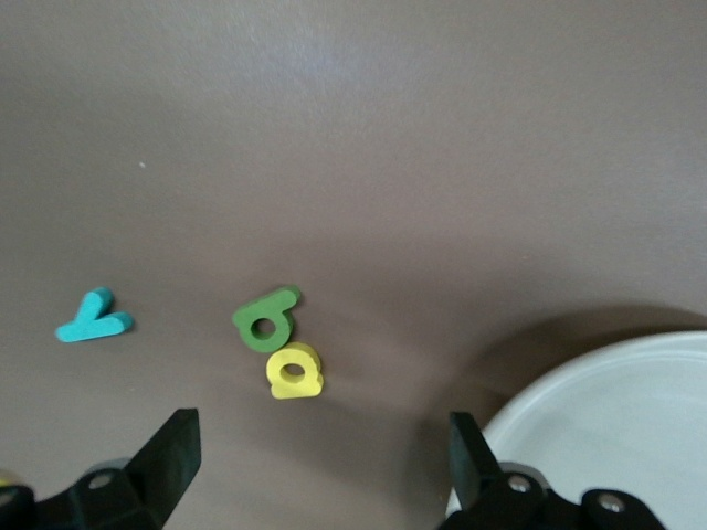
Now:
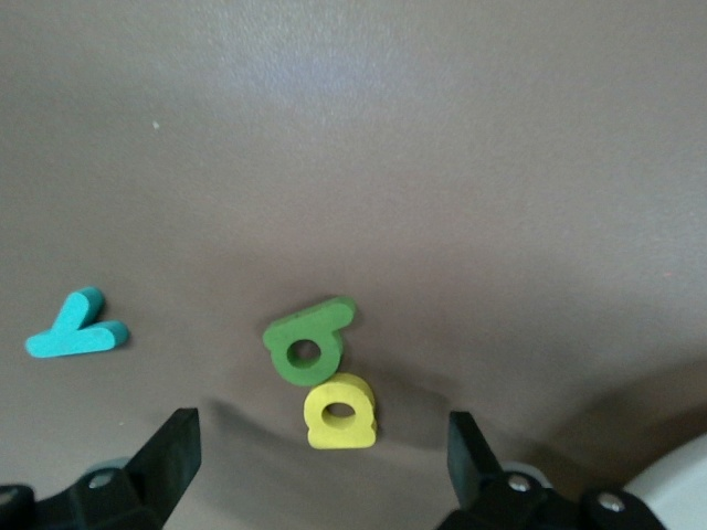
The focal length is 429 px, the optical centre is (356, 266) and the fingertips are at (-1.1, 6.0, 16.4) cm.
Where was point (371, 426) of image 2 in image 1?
[317, 380]
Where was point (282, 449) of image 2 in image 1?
[253, 401]
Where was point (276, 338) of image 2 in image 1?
[242, 318]
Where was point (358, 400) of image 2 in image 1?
[306, 361]
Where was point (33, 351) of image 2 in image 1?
[62, 337]
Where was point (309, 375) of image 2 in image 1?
[268, 345]
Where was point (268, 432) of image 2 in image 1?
[242, 388]
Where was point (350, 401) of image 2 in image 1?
[300, 362]
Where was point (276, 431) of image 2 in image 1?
[248, 386]
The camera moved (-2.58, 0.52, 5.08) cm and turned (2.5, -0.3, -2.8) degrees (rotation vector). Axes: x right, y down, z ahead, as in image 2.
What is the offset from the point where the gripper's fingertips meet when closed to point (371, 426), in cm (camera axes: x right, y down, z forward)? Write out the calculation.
Match in image 1: (317, 380)
Lens distortion: small
Corrected for the turn = (317, 380) rotated by (-2.5, 0.3, 2.8) degrees = (313, 398)
Shift in x = 313 - 371 = -58 px
Pixels from centre = 313 - 356 = -43 px
Depth = (focal length * move right - pixels from centre * move ahead) / shift = (429 * (-2.58) - (-43) * 5.08) / (-58) = (-1106.82 - (-218.44)) / (-58) = -888.38 / (-58) = 15.3 cm
Right of the camera = (x - centre x) * depth / focal length = (371 - 356) * 15.3 / 429 = 0.5 cm
Down from the camera = (y - centre y) * depth / focal length = (426 - 266) * 15.3 / 429 = 5.7 cm
From the fingertips = (right, down, depth) - fingertips = (0.5, 5.7, 15.3) - (-1.1, 6.0, 16.4) = (1.6, -0.3, -1.1) cm
Between the fingers? yes
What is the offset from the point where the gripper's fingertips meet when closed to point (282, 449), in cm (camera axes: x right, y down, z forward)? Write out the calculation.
Match in image 1: (253, 401)
Lens distortion: small
Corrected for the turn = (253, 401) rotated by (-2.5, 0.3, 2.8) degrees = (247, 416)
Shift in x = 247 - 282 = -35 px
Pixels from centre = 247 - 356 = -109 px
Depth = (focal length * move right - pixels from centre * move ahead) / shift = (429 * (-2.58) - (-109) * 5.08) / (-35) = (-1106.82 - (-553.72)) / (-35) = -553.1 / (-35) = 15.8 cm
Right of the camera = (x - centre x) * depth / focal length = (282 - 356) * 15.8 / 429 = -2.7 cm
Down from the camera = (y - centre y) * depth / focal length = (449 - 266) * 15.8 / 429 = 6.7 cm
From the fingertips = (right, down, depth) - fingertips = (-2.7, 6.7, 15.8) - (-1.1, 6.0, 16.4) = (-1.6, 0.7, -0.6) cm
Between the fingers? yes
